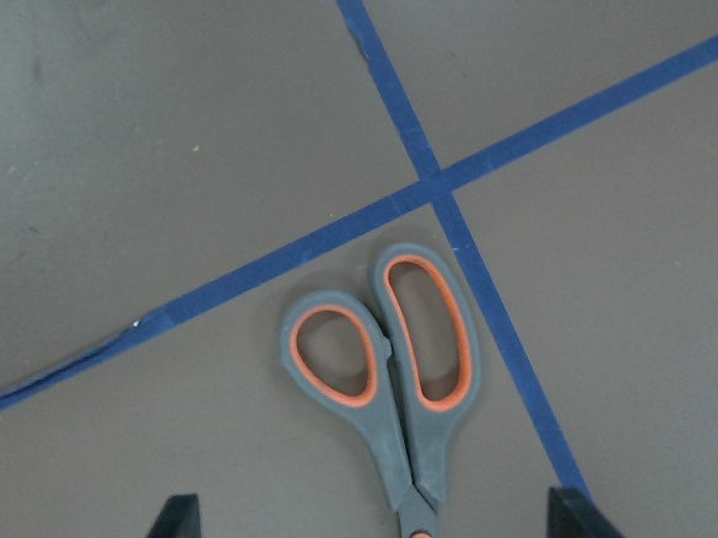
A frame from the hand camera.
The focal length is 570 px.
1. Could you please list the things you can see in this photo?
There is a pair of grey and orange scissors, crossing blue lines on a grey surface, and dark gripper tips at the bottom edge.
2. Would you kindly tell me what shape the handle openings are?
Rounded, elongated ovals
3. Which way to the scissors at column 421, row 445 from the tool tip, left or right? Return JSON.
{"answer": "right"}
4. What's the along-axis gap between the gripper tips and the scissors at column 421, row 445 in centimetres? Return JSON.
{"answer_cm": 6.3}
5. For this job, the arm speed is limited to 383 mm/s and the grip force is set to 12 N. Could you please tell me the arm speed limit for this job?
383 mm/s
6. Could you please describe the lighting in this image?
The lighting is soft and rather dim, with no harsh shadows.
